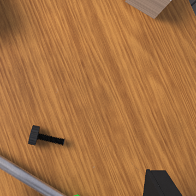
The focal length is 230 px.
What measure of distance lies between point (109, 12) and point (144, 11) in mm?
30

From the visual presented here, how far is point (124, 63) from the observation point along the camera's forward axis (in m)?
0.200

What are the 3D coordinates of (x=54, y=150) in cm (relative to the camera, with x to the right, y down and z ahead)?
(-3.3, 4.0, 17.8)

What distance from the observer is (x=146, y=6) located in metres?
0.200

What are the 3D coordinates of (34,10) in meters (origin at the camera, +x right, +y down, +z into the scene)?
(-0.053, -0.073, 0.190)

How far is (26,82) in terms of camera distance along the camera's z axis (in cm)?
18.0

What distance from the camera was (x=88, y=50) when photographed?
7.67 inches

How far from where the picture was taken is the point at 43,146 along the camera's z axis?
0.578 ft

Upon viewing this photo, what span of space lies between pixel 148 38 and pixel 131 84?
43 millimetres

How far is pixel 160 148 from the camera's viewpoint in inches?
7.69

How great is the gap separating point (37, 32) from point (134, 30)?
0.268 ft

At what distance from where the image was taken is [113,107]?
0.192m

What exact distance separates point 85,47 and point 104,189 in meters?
0.113

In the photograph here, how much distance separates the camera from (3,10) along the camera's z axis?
18.5cm

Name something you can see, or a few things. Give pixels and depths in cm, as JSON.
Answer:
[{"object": "bolt", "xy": [37, 136], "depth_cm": 16.5}]
